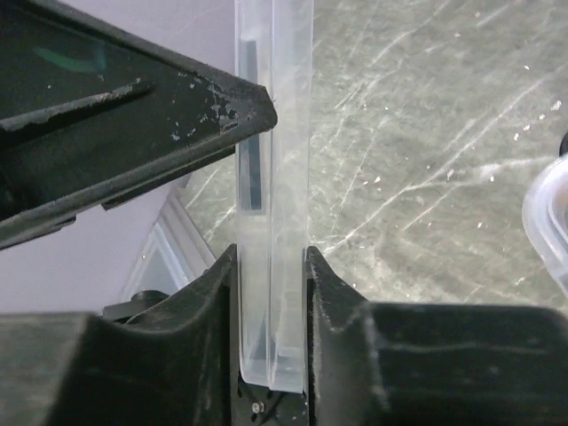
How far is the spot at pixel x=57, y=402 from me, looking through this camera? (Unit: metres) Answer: I'd say 0.034 metres.
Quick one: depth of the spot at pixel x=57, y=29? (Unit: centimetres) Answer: It's about 8.9 centimetres away.
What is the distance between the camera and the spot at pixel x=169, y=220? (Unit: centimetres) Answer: Close to 59.1 centimetres.
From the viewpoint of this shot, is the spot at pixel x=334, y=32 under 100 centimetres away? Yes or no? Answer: Yes
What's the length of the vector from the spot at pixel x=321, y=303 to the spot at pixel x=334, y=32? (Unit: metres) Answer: roughly 0.405 metres
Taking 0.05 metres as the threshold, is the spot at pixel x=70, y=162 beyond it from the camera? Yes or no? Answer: Yes
